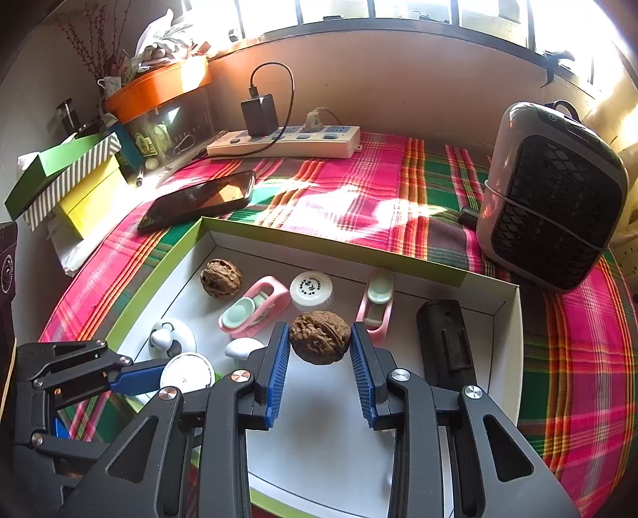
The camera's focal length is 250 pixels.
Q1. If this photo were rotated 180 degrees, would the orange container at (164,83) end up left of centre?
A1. No.

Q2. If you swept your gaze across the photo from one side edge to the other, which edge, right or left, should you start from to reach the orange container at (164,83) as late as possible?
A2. Right.

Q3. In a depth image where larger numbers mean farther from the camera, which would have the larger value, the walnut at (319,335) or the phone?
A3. The phone.

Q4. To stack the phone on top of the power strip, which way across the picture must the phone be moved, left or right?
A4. Right.

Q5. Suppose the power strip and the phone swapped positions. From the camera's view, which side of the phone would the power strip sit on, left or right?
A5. Left.

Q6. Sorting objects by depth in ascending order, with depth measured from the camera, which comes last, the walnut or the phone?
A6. The phone.

